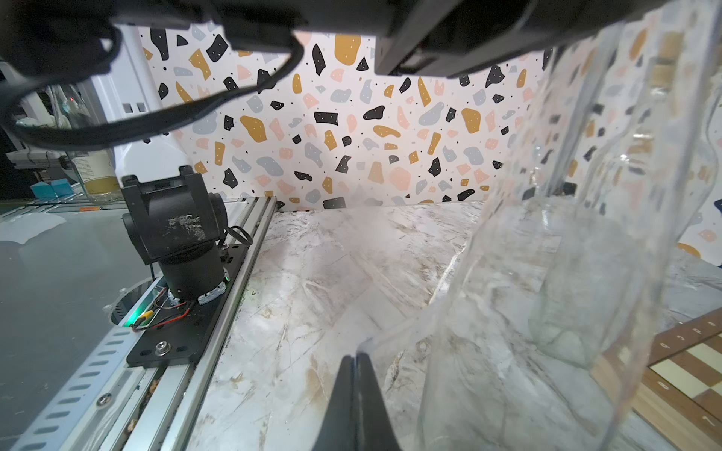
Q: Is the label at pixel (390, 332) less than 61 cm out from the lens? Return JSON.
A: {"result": true}
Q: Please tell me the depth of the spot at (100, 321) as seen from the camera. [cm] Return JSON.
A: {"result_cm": 30.1}
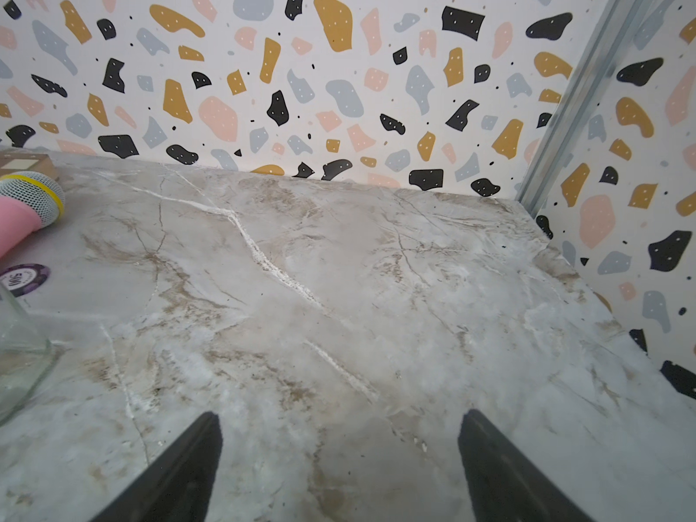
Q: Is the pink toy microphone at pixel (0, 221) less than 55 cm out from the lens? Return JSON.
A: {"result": true}
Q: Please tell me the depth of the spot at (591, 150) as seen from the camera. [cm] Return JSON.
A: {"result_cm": 39.5}
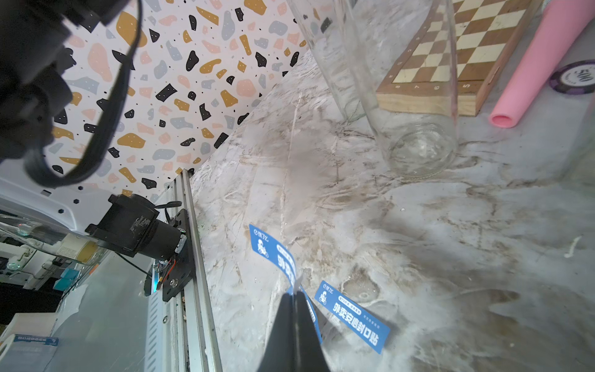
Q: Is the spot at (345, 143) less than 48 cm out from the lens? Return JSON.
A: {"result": true}
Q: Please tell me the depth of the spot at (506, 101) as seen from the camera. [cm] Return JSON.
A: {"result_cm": 20.0}
